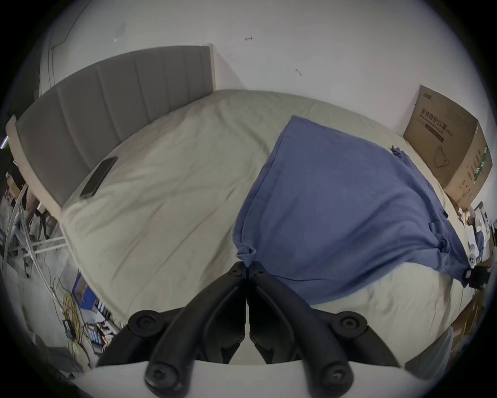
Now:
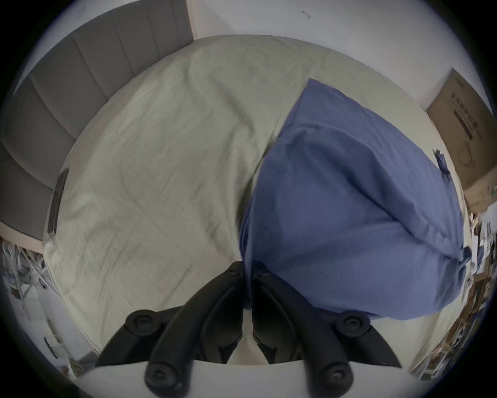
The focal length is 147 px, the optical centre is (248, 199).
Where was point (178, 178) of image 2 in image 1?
[228, 162]
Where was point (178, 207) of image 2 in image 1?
[229, 172]
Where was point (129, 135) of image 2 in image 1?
[187, 143]
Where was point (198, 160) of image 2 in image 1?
[238, 156]
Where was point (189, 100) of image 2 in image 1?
[227, 132]
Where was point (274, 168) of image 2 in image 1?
[275, 160]
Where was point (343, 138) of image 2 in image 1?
[311, 150]
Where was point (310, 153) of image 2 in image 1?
[293, 156]
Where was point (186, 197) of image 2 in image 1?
[233, 168]
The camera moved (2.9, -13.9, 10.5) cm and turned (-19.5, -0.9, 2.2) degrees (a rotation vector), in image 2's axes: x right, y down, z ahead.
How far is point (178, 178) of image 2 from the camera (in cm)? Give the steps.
Match in image 1: (228, 162)
Lens distortion: too large to triangulate
Estimated depth ≈ 13.3 cm
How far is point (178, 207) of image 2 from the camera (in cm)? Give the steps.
Match in image 1: (229, 172)
Lens distortion: too large to triangulate
Estimated depth ≈ 12.3 cm
